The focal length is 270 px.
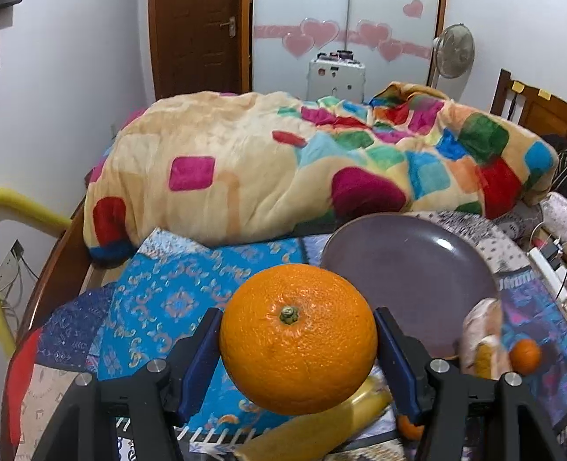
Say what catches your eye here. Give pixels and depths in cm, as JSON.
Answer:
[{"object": "purple plate", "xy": [408, 259], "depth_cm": 27.5}]

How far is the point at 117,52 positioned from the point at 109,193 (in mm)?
1890

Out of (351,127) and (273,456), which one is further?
(351,127)

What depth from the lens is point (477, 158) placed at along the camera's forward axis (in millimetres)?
585

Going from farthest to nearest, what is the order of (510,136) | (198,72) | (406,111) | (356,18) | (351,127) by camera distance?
(198,72)
(356,18)
(406,111)
(351,127)
(510,136)

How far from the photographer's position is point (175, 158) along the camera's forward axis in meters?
0.510

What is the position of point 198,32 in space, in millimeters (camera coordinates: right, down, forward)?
(-790, -1799, 1865)

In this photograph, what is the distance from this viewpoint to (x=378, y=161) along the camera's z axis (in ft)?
1.812

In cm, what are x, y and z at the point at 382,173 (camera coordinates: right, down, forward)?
(19.9, -11.8, 51.5)

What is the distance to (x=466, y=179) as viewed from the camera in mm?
519

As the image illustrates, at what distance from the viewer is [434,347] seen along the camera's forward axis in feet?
0.609

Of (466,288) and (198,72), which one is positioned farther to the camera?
(198,72)

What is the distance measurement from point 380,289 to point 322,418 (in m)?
0.145

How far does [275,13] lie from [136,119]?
151.6 cm

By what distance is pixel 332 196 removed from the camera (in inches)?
17.88

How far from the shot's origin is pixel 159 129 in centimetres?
56.0

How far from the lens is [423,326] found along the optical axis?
0.209 meters

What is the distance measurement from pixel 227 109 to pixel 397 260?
27.26 inches
